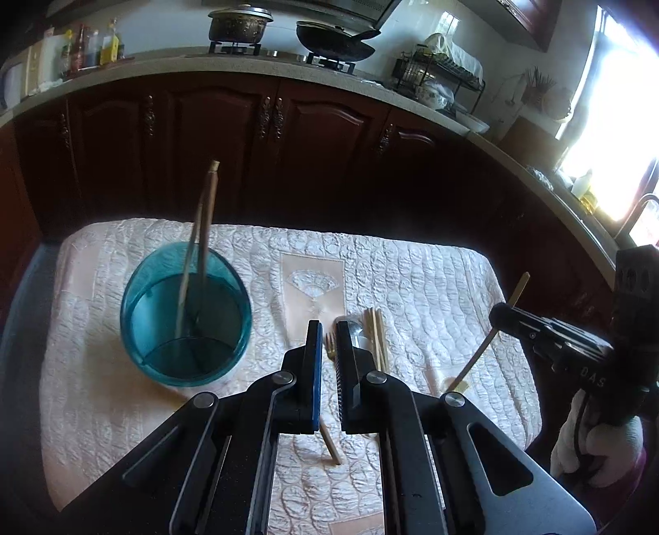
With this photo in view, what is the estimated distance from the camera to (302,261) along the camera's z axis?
1.278ft

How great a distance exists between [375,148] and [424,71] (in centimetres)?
63.3

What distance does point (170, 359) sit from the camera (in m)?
0.186

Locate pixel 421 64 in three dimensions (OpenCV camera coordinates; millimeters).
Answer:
(505, -1079, 941)

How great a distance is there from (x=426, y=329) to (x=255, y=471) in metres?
0.417

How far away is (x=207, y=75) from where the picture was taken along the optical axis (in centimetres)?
54.4

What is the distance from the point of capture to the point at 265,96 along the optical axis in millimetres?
655

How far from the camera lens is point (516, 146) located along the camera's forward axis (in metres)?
1.050

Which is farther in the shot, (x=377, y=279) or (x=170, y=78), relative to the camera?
(x=170, y=78)

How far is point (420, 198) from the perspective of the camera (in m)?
1.115

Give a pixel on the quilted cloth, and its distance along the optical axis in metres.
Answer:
[433, 280], 0.462 metres

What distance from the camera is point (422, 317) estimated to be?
0.423 m

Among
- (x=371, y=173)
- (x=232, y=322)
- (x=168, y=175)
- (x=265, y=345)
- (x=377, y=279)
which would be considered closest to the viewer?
(x=232, y=322)

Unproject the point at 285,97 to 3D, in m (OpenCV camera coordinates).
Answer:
(-0.128, -0.554, 0.675)

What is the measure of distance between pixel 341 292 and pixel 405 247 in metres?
0.159

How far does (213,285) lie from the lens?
22.7 cm

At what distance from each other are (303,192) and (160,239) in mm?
729

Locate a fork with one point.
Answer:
(330,344)

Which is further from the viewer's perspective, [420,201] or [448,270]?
[420,201]
